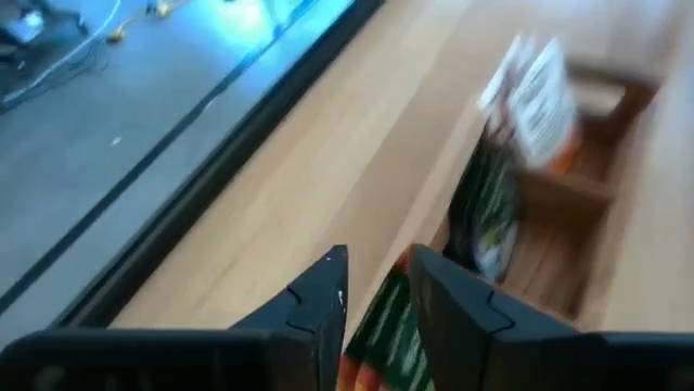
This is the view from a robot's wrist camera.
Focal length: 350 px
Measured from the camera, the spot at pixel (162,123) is 1.56 m away.
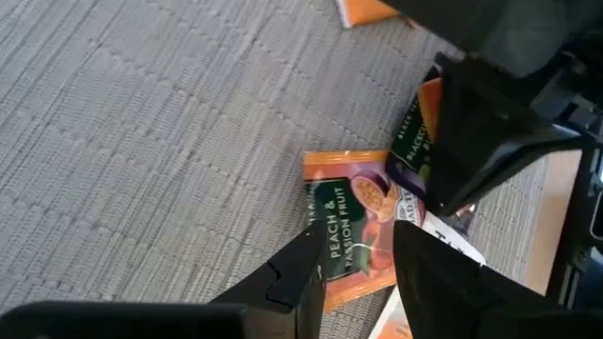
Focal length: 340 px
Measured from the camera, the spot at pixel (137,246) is 0.12 m away.
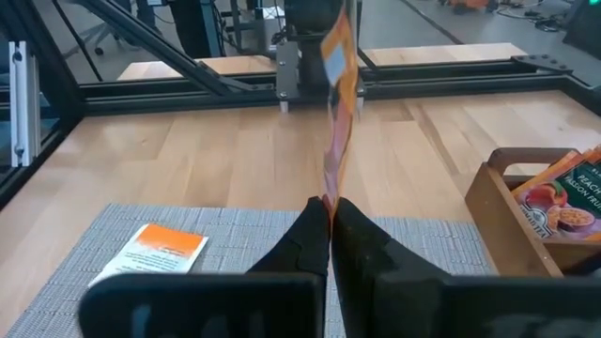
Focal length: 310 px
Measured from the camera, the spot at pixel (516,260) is 0.21 m away.
